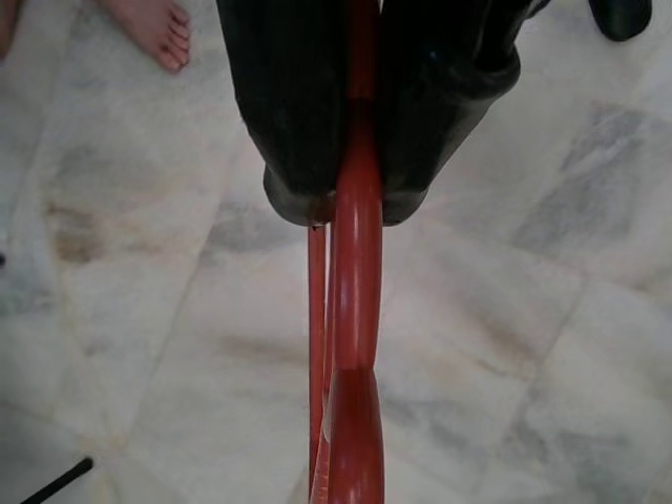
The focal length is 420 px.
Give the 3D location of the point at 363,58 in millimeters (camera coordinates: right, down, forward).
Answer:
(4, -30, 62)

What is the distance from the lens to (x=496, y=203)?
0.633m

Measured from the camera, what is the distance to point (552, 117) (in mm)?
607

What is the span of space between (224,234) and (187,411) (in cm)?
32.4

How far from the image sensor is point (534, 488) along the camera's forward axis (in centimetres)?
70.2

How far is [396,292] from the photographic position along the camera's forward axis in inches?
26.20

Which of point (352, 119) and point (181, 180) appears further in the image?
point (181, 180)

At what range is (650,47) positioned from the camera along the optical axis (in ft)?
1.918

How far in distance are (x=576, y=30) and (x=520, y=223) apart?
0.919 feet

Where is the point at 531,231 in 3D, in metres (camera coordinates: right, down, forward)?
(0.300, -0.040, 0.636)

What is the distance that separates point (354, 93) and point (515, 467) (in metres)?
0.798

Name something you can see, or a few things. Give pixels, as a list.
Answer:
- red hanger (352,347)

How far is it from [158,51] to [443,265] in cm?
53.7

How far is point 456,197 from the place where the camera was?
2.085 ft

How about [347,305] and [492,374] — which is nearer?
[347,305]

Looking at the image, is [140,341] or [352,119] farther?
[140,341]

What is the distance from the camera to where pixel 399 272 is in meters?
0.660

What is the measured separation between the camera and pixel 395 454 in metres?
0.709
